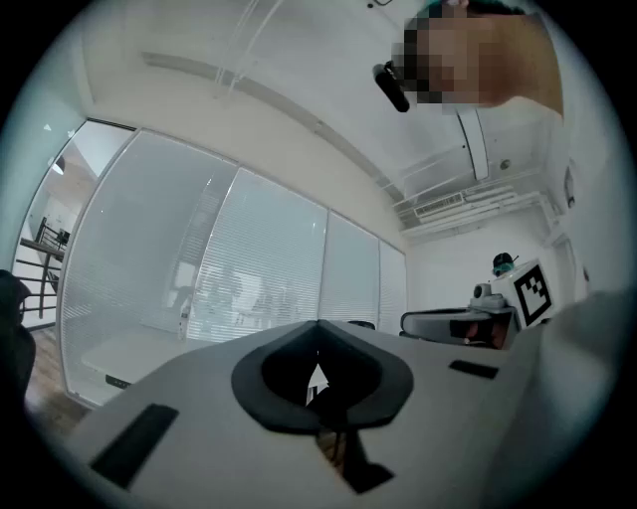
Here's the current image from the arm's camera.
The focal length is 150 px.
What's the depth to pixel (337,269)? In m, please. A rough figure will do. I'd estimate 1.69 m.
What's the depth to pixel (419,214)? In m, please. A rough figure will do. I'd estimate 2.43 m.
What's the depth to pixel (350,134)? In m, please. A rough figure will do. I'd estimate 1.82 m.
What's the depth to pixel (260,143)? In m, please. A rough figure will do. I'd estimate 1.36 m.
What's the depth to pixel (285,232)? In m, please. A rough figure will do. I'd estimate 1.39 m.
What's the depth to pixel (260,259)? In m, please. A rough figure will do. I'd estimate 1.21 m.
